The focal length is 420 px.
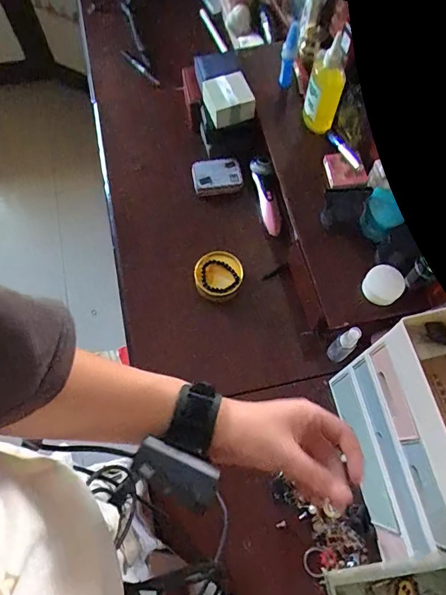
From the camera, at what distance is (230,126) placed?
0.772 m

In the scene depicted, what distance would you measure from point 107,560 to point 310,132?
703 mm

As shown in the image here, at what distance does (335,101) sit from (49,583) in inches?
28.35

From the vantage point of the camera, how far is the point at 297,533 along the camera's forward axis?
59.1 centimetres

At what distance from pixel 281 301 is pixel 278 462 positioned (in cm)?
45.9

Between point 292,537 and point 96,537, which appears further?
point 292,537

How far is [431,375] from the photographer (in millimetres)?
410

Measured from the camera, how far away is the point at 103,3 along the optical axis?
805 millimetres

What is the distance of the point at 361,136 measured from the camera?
67.8 cm

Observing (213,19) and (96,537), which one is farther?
(213,19)

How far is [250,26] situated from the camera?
0.933 meters

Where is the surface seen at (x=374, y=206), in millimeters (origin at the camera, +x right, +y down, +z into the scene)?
(226, -135, 619)

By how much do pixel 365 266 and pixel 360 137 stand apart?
22.0cm

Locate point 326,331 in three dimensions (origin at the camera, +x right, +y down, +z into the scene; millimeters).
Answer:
(167, 54, 669)

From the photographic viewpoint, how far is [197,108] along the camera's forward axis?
31.52 inches

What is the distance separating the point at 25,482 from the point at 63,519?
0.046 m

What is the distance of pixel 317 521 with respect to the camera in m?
0.593

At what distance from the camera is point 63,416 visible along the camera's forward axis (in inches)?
13.62

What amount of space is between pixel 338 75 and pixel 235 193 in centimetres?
26.0

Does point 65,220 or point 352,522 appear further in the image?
point 65,220

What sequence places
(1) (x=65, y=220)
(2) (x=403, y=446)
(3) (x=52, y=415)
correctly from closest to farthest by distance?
1. (3) (x=52, y=415)
2. (2) (x=403, y=446)
3. (1) (x=65, y=220)

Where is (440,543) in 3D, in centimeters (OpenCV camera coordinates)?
(21.2, 24.0, 40.6)

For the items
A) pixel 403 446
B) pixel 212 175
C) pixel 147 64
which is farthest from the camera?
pixel 147 64
